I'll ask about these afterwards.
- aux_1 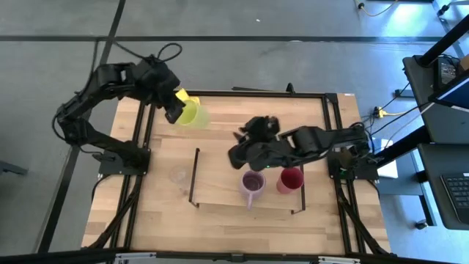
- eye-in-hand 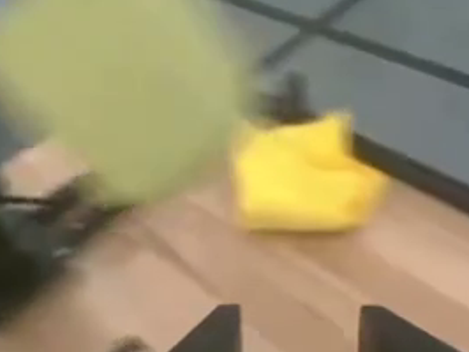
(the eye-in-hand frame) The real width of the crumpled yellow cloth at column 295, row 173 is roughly 0.16 m.
